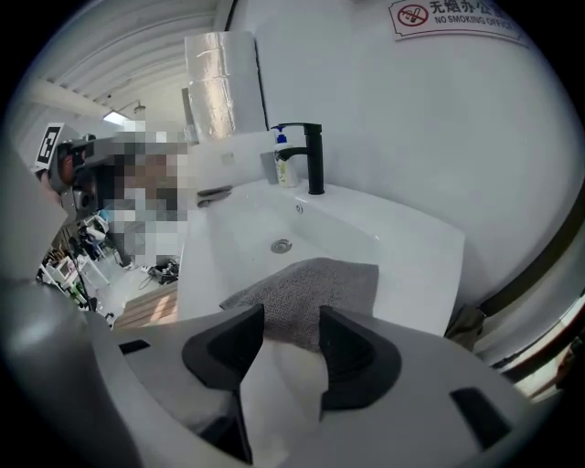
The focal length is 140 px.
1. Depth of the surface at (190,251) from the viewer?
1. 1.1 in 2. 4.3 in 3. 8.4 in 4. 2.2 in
3
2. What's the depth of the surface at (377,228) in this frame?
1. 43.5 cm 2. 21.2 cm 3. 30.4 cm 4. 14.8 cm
2
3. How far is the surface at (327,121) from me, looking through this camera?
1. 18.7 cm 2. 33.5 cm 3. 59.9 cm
2
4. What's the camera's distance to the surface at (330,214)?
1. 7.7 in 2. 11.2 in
2
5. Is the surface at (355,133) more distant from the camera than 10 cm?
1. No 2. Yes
2
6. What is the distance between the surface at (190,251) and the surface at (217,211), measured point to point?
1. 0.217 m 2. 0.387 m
1
